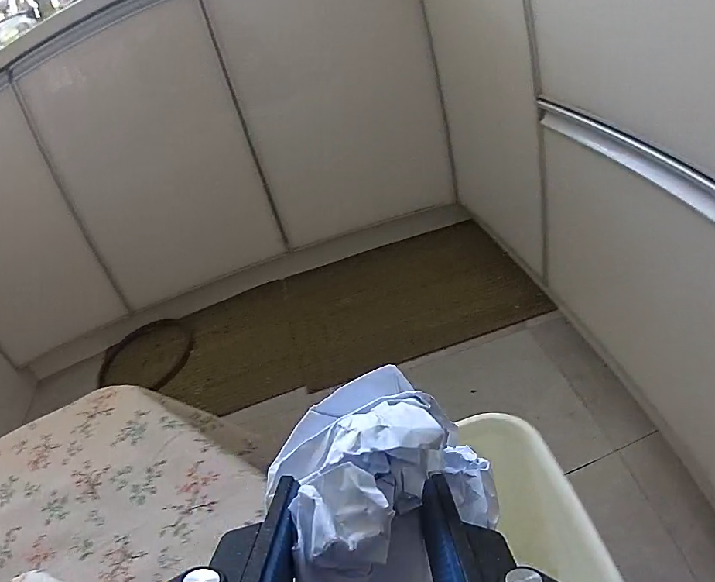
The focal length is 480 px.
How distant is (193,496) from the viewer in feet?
1.27

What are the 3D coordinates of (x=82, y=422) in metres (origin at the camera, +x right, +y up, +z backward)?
(-0.339, -0.147, -0.499)

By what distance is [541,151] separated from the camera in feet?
2.13

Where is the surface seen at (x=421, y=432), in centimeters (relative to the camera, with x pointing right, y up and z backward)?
(1.4, -3.0, -9.8)

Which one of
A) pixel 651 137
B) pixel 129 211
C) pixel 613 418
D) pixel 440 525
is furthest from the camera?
pixel 129 211

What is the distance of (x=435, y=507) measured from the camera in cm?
8.8

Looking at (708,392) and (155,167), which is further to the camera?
(155,167)

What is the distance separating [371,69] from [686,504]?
939 mm

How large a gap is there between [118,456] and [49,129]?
0.73 metres

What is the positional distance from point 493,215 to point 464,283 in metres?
0.16

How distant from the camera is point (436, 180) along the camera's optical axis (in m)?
1.07

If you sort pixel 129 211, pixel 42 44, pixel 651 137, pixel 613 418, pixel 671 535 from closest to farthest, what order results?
pixel 651 137
pixel 671 535
pixel 613 418
pixel 42 44
pixel 129 211

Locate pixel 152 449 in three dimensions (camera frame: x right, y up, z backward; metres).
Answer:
(-0.216, -0.158, -0.445)

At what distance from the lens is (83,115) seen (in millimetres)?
803

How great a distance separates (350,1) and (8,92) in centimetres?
70.4

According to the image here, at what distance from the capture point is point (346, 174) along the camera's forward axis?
3.354 feet

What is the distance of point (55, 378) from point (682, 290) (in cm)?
137.6

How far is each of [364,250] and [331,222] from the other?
129 millimetres

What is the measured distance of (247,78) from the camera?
0.86m

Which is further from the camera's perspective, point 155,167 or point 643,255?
point 155,167

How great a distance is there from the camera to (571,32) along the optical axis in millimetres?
465

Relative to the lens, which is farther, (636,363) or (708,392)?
(636,363)

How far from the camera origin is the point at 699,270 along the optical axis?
0.39 m
